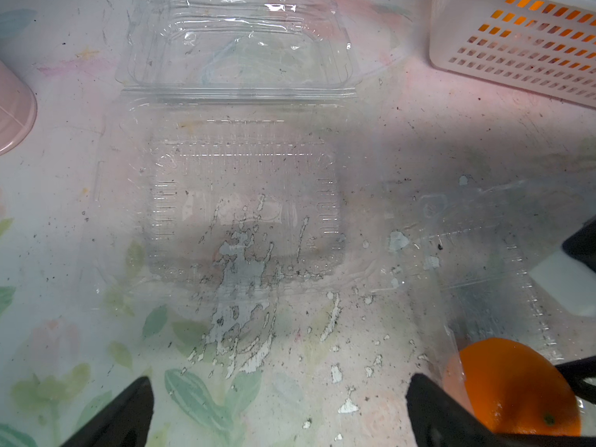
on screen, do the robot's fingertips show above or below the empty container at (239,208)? below
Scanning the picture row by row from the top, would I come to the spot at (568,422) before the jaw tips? no
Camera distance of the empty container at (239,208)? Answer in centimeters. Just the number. 24.3
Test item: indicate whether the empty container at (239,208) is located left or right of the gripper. left
